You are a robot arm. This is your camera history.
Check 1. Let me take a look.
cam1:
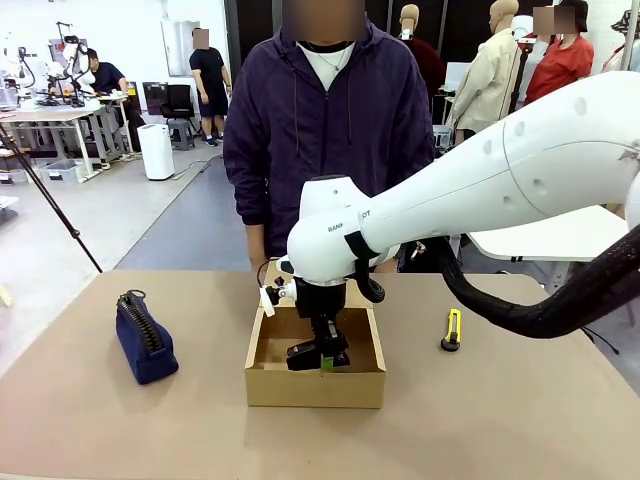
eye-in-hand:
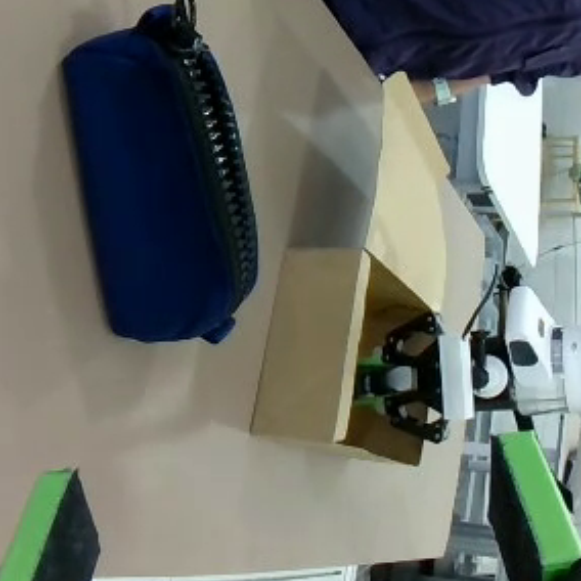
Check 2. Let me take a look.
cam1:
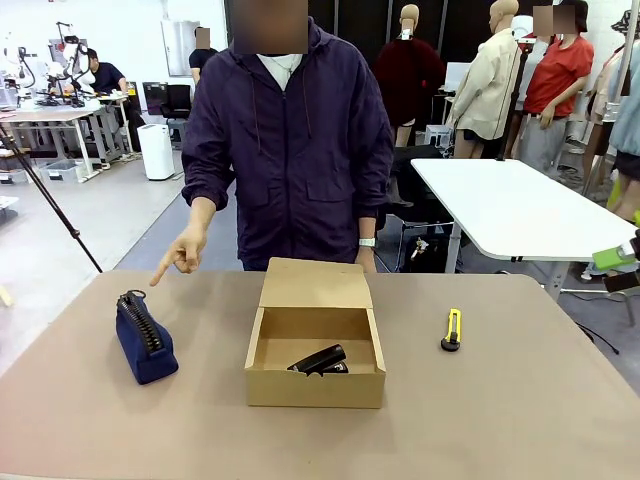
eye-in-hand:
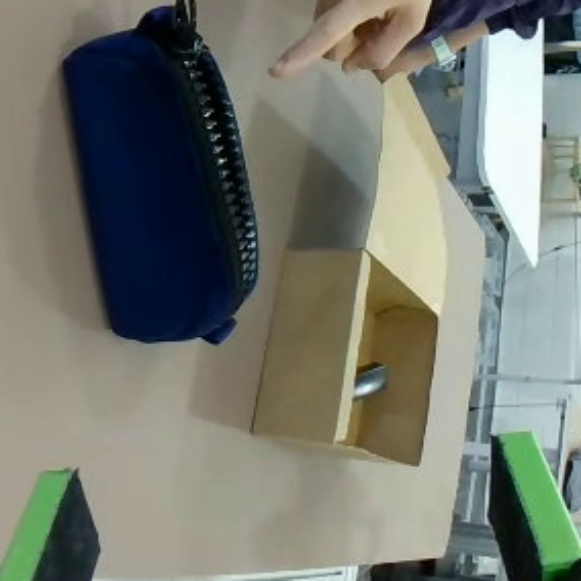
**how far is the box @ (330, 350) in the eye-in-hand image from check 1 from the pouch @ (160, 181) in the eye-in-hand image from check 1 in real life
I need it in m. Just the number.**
0.266

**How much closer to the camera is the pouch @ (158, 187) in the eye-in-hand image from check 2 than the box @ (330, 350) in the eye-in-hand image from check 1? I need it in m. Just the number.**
0.195

